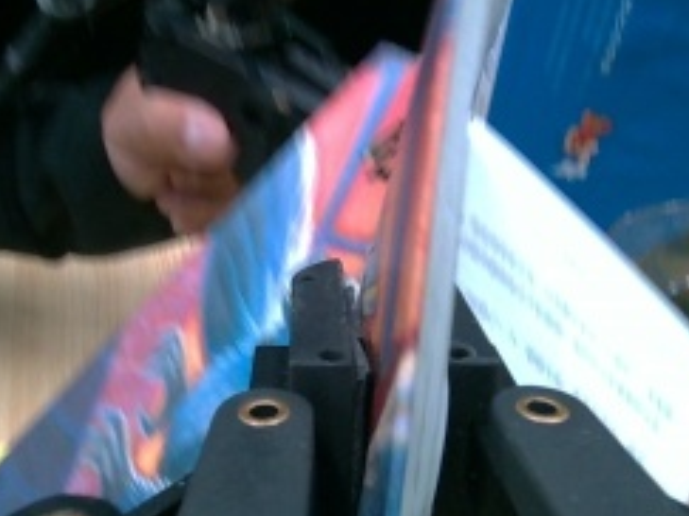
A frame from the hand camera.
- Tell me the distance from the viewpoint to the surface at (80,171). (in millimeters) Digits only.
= 268
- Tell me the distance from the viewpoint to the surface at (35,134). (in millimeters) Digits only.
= 278
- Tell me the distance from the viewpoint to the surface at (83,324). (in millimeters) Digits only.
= 372
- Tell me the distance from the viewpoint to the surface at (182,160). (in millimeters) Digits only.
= 232
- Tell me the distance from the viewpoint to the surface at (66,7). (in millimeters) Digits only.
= 258
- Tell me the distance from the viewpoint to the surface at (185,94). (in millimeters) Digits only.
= 229
